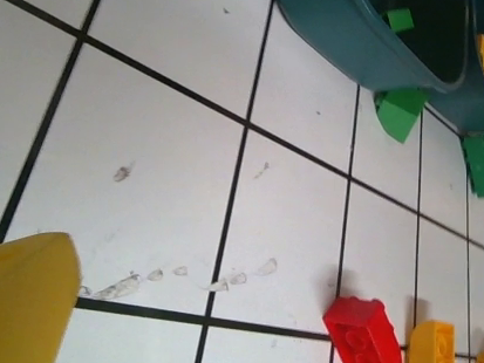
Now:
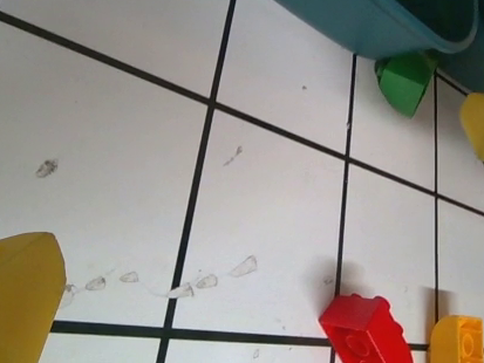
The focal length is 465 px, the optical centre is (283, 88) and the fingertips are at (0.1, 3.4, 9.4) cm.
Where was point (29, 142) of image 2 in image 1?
[110, 150]
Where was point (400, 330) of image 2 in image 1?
[392, 328]
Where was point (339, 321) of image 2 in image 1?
[340, 319]
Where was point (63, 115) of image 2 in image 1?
[135, 129]
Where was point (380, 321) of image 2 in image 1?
[377, 319]
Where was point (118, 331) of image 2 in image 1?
[171, 317]
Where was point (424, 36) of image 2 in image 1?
[424, 75]
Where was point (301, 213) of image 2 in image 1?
[312, 223]
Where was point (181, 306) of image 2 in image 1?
[218, 298]
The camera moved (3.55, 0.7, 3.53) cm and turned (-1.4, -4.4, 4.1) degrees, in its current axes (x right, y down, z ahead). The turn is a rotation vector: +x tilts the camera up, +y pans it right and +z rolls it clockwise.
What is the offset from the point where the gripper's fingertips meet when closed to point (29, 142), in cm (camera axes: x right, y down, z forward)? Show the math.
Same point in image 1: (110, 150)
Lens distortion: small
Corrected for the turn = (110, 150) rotated by (1.4, 4.4, -4.1) degrees = (154, 148)
Shift in x = 154 - 29 = 125 px
Pixels from centre = 154 - 283 = -129 px
Depth = (focal length · move right - pixels from centre · move ahead) / shift = (465 · 3.55 - (-129) · 3.53) / 125 = (1650.75 - (-455.37)) / 125 = 2106.12 / 125 = 16.8 cm
Right of the camera = (x - centre x) · depth / focal length = (29 - 283) · 16.8 / 465 = -9.2 cm
Down from the camera = (y - centre y) · depth / focal length = (142 - 88) · 16.8 / 465 = 2.0 cm
From the fingertips = (right, down, depth) - fingertips = (-9.2, 2.0, 16.8) - (0.1, 3.4, 9.4) = (-9.3, -1.4, 7.4) cm
Would the fingertips close on that exact spot? no
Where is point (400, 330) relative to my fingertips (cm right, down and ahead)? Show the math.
Same point in image 1: (392, 328)
Lens distortion: small
Corrected for the turn = (392, 328) rotated by (1.4, 4.4, -4.1) degrees = (446, 309)
Shift in x = 446 - 400 = 46 px
Pixels from centre = 446 - 283 = 163 px
Depth = (focal length · move right - pixels from centre · move ahead) / shift = (465 · 3.55 - 163 · 3.53) / 46 = (1650.75 - 575.39) / 46 = 1075.36 / 46 = 23.4 cm
Right of the camera ≈ 5.9 cm
Down from the camera ≈ 12.3 cm
From the fingertips = (right, down, depth) - fingertips = (5.9, 12.3, 23.4) - (0.1, 3.4, 9.4) = (5.8, 8.9, 14.0) cm
Would the fingertips close on that exact spot? no
